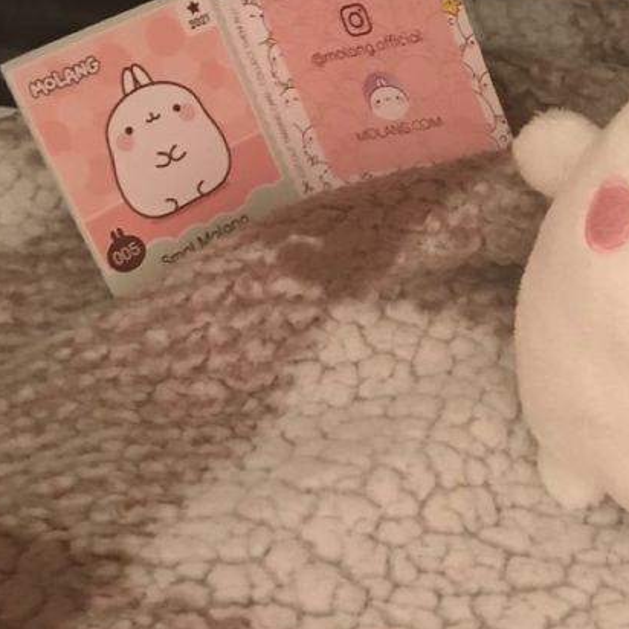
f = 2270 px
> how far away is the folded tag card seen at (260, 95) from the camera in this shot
I'd say 57.2cm.
